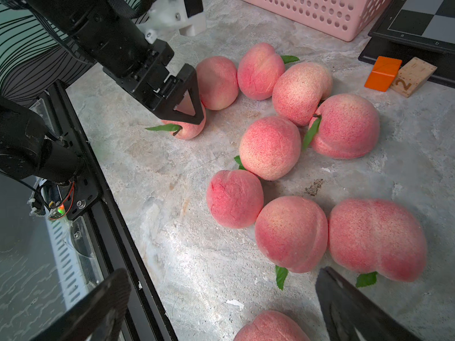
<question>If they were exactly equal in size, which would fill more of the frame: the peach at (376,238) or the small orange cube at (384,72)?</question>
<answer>the peach</answer>
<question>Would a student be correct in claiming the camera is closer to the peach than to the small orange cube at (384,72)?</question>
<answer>yes</answer>
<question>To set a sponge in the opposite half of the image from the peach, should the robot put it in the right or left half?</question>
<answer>left</answer>
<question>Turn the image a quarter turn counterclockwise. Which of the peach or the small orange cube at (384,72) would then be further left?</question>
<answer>the small orange cube</answer>
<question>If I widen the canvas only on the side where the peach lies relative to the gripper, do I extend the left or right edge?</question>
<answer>right</answer>
